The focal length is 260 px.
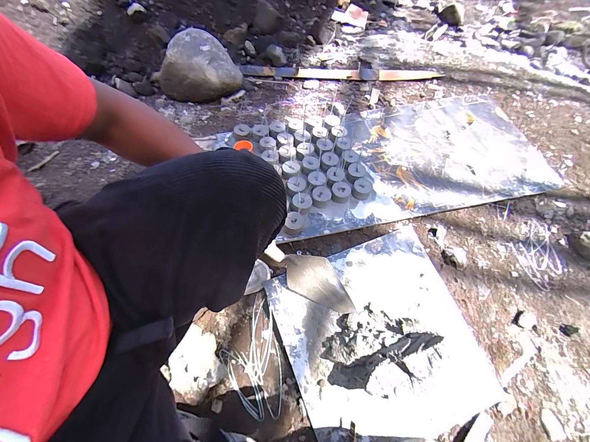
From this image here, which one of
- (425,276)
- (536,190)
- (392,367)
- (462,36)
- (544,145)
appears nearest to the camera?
(392,367)

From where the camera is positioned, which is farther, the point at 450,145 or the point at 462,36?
the point at 462,36

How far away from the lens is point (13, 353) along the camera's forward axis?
21.3 centimetres

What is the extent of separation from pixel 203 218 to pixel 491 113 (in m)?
1.13

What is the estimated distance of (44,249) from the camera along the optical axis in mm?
238

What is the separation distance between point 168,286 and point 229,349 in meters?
0.37

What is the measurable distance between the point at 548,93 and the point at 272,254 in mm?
1323

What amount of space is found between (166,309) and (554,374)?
0.88 meters

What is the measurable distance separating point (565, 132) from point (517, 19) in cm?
123.8

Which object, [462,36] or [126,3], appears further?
[462,36]

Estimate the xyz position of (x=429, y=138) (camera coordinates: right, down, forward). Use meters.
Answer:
(0.455, -0.279, 0.888)

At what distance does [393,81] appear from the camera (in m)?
1.08

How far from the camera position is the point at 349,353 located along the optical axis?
56.9 cm

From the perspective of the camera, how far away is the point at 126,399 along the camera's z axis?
0.28m

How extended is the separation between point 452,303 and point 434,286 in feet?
0.21

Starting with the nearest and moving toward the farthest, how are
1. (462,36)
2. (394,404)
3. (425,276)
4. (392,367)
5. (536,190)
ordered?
(392,367), (394,404), (425,276), (536,190), (462,36)

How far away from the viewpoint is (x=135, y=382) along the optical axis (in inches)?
11.67

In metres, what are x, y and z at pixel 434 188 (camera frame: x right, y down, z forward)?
(0.417, -0.097, 0.785)

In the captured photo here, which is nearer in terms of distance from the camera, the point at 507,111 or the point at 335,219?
the point at 335,219

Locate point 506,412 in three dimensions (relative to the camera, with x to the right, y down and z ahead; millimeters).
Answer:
(474, 431, 590)

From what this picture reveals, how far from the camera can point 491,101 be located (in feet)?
3.27

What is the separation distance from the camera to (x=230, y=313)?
63.4 centimetres

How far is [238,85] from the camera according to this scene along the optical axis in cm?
97.7
